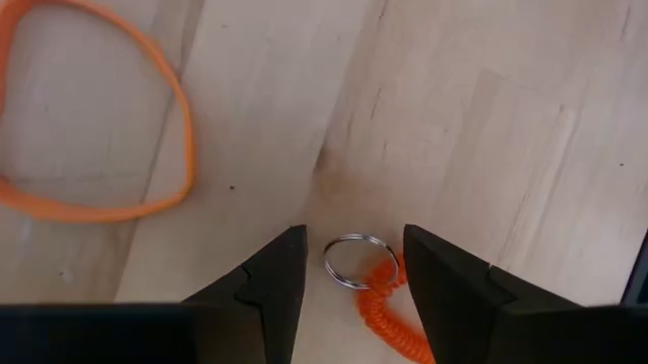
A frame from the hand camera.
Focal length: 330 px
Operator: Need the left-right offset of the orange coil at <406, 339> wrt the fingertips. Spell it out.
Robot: two centimetres right
